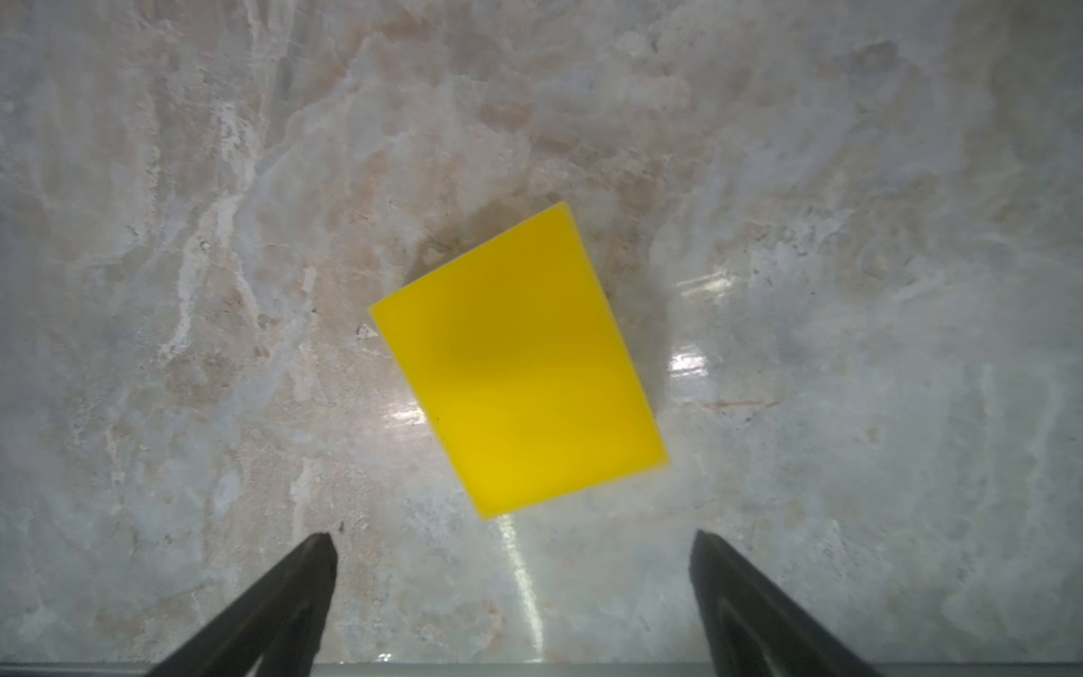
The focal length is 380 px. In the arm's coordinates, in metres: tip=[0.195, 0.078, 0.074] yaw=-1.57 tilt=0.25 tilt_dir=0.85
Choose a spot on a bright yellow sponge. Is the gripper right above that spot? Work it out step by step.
Bright yellow sponge: at (519, 364)
Where the gripper would land: (530, 458)
Error right in the picture ≈ -0.004 m
Error up in the picture ≈ 0.033 m
Picture right, in the arm's axes = (cos(yaw), sin(yaw)) = (cos(-1.57), sin(-1.57)) = (0.001, -1.000)
Picture up, in the arm's axes = (-sin(yaw), cos(yaw)) = (1.000, 0.001)
Move = error right * picture right + error up * picture up = -0.004 * (0.001, -1.000) + 0.033 * (1.000, 0.001) = (0.033, 0.004) m
Target = tip + move = (0.195, 0.078) + (0.033, 0.004) = (0.228, 0.082) m
Distance to move = sqrt(0.033^2 + 0.004^2) = 0.033 m
Lined up (within 0.02 m)? 0.033 >= 0.02, so no
